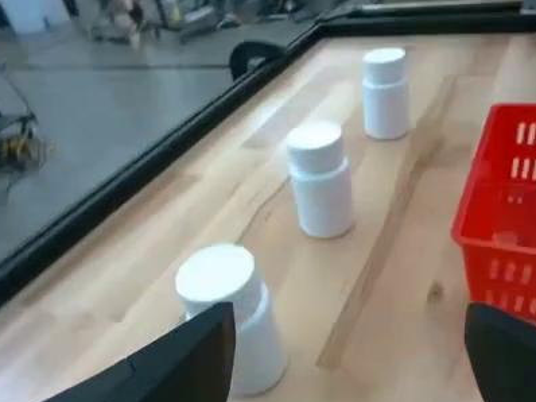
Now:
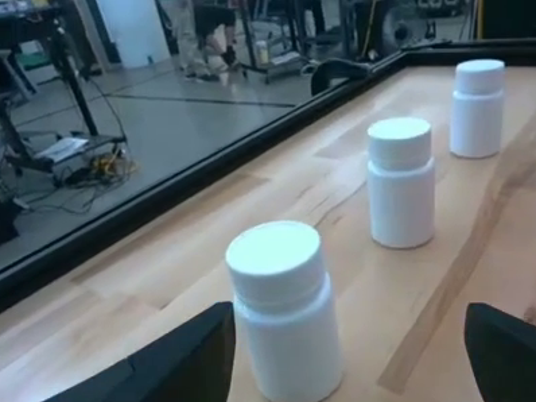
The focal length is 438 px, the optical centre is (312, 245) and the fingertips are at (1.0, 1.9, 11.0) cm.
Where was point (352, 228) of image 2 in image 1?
[283, 221]
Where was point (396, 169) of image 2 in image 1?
[316, 172]
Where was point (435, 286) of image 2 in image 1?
[359, 271]
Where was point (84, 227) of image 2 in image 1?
[24, 251]
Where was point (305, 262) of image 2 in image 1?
[243, 285]
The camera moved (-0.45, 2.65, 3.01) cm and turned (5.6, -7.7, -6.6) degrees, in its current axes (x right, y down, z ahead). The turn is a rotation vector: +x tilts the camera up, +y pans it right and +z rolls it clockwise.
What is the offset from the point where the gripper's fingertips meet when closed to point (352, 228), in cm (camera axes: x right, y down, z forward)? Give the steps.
Same point in image 1: (283, 221)
Lens distortion: small
With the camera's turn undone = (283, 221) rotated by (-5.6, 7.7, 6.6) degrees = (342, 264)
Disparity in y = 264 - 228 = 36 px
Pixels from centre = 264 - 245 = 19 px
Depth = (focal length * move down - pixels from centre * move ahead) / disparity = (438 * 2.65 - 19 * 3.01) / 36 = (1160.7 - 57.19) / 36 = 1103.51 / 36 = 30.7 cm
Right of the camera = (x - centre x) * depth / focal length = (352 - 312) * 30.7 / 438 = 2.8 cm
Down from the camera = (y - centre y) * depth / focal length = (228 - 245) * 30.7 / 438 = -1.2 cm
From the fingertips = (right, down, depth) - fingertips = (2.8, -1.2, 30.7) - (1.0, 1.9, 11.0) = (1.8, -3.1, 19.7) cm
Between the fingers? no
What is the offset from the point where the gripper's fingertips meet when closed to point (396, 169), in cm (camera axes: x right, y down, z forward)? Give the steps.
Same point in image 1: (316, 172)
Lens distortion: small
With the camera's turn undone = (316, 172) rotated by (-5.6, 7.7, 6.6) degrees = (381, 219)
Disparity in y = 219 - 169 = 50 px
Pixels from centre = 219 - 245 = -26 px
Depth = (focal length * move down - pixels from centre * move ahead) / disparity = (438 * 2.65 - (-26) * 3.01) / 50 = (1160.7 - (-78.26)) / 50 = 1238.96 / 50 = 24.8 cm
Right of the camera = (x - centre x) * depth / focal length = (396 - 312) * 24.8 / 438 = 4.8 cm
Down from the camera = (y - centre y) * depth / focal length = (169 - 245) * 24.8 / 438 = -4.3 cm
From the fingertips = (right, down, depth) - fingertips = (4.8, -4.3, 24.8) - (1.0, 1.9, 11.0) = (3.8, -6.2, 13.8) cm
Between the fingers? no
